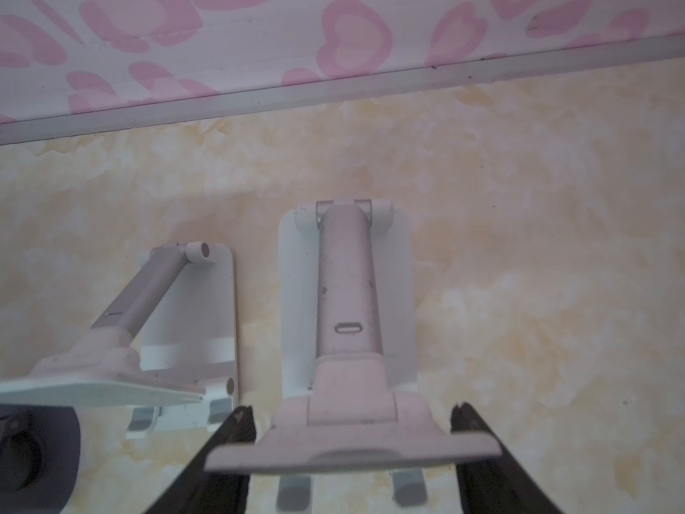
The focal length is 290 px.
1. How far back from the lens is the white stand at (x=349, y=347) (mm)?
~86 millimeters
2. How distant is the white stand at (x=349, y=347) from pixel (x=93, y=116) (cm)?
~30.4 centimeters
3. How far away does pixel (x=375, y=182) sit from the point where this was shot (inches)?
~8.1 inches
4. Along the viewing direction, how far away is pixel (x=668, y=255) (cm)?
~17.6 centimeters
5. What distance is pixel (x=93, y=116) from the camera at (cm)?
~25.1 centimeters
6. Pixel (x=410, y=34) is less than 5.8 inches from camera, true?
No
